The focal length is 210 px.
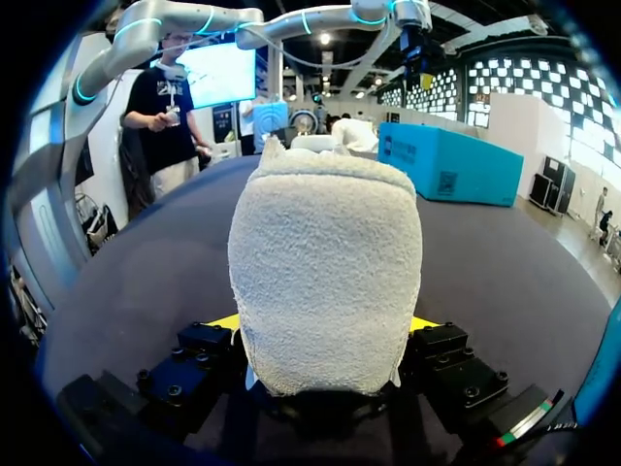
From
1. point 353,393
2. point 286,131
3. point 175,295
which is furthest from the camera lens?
point 286,131

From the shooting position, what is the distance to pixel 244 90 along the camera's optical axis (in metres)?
1.367

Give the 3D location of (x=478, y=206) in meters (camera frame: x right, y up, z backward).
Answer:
(0.332, 0.070, -0.342)

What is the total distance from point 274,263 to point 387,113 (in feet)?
23.537

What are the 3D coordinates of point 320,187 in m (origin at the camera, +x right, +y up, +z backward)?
(-0.001, 0.014, -0.056)

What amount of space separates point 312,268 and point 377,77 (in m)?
8.400

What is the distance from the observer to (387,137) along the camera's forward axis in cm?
52.0

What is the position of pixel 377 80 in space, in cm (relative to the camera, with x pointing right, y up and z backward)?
(198.1, 584.8, -566.6)

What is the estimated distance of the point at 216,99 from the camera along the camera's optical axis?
4.171ft

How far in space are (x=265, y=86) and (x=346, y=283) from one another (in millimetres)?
6403

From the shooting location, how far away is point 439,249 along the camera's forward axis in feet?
0.721

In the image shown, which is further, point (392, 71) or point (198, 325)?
point (392, 71)

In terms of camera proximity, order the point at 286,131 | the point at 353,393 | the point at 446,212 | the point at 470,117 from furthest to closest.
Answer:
the point at 470,117
the point at 286,131
the point at 446,212
the point at 353,393

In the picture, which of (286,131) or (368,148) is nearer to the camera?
(368,148)

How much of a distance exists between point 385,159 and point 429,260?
17.51 inches

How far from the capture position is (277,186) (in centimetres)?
5.6

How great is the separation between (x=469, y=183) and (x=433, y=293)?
30.3 cm

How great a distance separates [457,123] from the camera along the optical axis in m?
4.441

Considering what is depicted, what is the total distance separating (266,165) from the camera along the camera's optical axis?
58 mm

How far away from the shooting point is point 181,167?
90.2 centimetres

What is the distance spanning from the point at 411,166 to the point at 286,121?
2.816 meters

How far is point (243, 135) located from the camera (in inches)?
111.41

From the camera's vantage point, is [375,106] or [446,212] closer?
[446,212]
